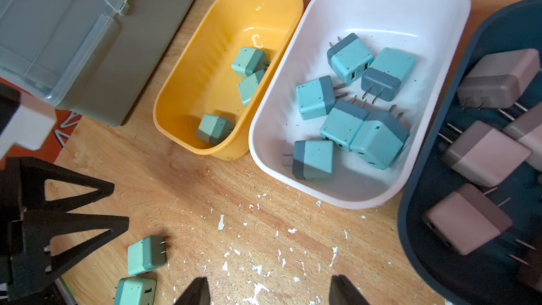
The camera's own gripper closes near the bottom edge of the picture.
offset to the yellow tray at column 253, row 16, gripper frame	Left: 3cm / up: 14cm / forward: 37cm
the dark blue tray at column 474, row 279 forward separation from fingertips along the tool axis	6cm
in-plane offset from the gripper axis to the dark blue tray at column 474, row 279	Right: 18cm / down: 8cm
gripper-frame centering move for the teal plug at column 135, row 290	Left: 18cm / down: 18cm
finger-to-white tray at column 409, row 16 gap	31cm
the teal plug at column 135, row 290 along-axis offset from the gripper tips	12cm
